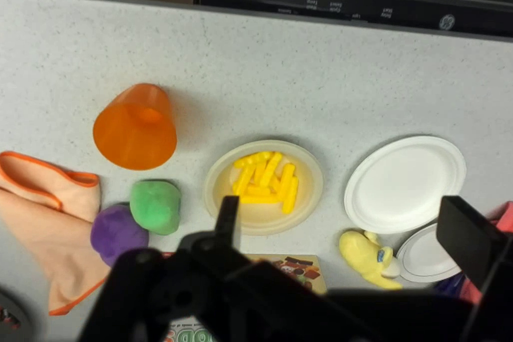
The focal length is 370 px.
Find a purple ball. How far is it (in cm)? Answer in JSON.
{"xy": [118, 236], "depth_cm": 45.6}
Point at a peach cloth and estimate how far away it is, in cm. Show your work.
Pixel: (42, 196)
Endpoints: (19, 241), (99, 196)
Apparent span = sqrt((99 - 19)^2 + (241 - 196)^2) = 92 px
True span ≈ 11.4 cm
Distance = focal length * true span / apparent span = 370 * 11.4 / 92 = 45.8 cm
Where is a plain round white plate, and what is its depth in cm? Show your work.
Pixel: (411, 172)
Endpoints: (347, 213), (462, 156)
Apparent span = sqrt((462 - 347)^2 + (213 - 156)^2) = 128 px
True span ≈ 17.7 cm
Distance = focal length * true span / apparent span = 370 * 17.7 / 128 = 51.2 cm
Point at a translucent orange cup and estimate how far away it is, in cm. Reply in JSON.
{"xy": [134, 126], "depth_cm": 42.1}
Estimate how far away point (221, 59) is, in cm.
40.5
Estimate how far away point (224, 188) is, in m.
0.493
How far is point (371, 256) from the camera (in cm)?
55.4
